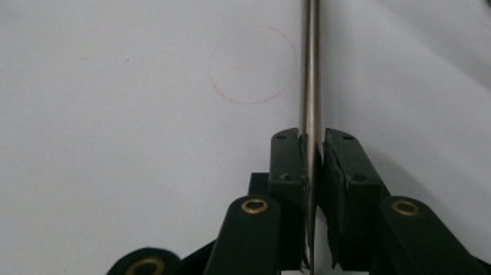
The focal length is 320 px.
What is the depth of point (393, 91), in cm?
13.0
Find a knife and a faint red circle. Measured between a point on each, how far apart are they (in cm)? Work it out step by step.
Knife: pixel (310, 64), depth ≈ 9.9 cm
Faint red circle: pixel (252, 64), depth ≈ 14.1 cm
Offset in the image plane ≈ 2.3 cm
Depth offset = 14.1 − 9.9 = 4.2 cm
Total distance = √(offset in the image plane² + depth offset²) = √(2.3² + 4.2²) = 4.8 cm
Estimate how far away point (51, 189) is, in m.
0.135
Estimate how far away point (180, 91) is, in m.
0.142
